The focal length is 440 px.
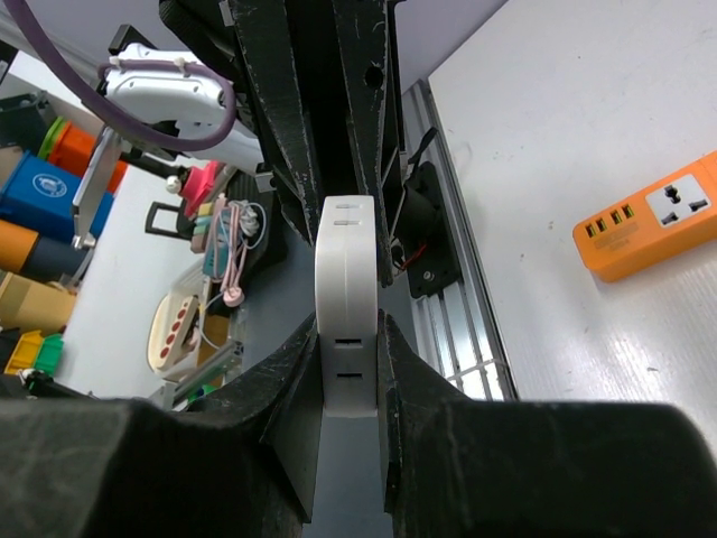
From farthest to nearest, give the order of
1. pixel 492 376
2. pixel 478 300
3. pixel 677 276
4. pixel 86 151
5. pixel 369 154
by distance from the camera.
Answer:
pixel 86 151, pixel 478 300, pixel 492 376, pixel 677 276, pixel 369 154

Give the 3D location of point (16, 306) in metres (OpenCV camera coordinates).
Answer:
(-1.607, 0.182, 1.993)

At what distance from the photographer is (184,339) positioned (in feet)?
4.381

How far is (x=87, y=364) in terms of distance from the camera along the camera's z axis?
5.859ft

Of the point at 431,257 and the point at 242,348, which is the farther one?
the point at 242,348

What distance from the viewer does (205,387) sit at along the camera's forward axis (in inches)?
35.78

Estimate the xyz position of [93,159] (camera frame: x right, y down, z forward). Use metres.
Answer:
(-0.488, -0.191, 0.777)

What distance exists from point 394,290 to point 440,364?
0.444 ft

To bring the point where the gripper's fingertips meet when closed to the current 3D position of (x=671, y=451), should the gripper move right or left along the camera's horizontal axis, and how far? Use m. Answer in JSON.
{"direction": "right", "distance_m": 0.027}

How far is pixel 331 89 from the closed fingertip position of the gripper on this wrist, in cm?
10.9

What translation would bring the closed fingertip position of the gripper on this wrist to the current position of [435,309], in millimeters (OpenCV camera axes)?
(84, 31, 361)

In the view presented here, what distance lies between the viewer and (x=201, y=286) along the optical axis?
4.680ft

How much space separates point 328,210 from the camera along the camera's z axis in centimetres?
13.7

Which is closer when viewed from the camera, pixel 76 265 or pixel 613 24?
pixel 613 24

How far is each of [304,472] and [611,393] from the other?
1.023ft

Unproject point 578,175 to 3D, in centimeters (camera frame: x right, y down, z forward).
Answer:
(21.0, -9.1, 43.6)

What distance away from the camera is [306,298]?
0.739 metres

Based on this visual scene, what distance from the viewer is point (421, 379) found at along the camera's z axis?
0.089m

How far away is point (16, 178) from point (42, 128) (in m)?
0.416

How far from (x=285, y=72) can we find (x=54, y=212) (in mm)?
2667

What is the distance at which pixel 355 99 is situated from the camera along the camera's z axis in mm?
172

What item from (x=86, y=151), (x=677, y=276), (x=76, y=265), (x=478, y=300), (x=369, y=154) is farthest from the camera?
(x=86, y=151)

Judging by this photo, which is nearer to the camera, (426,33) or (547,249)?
(547,249)

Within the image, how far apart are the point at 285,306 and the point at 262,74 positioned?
25.13 inches

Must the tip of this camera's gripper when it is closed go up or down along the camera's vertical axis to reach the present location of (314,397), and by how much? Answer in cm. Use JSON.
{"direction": "down", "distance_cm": 1.9}

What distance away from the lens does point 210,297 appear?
1.046m

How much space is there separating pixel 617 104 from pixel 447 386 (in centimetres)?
45.5
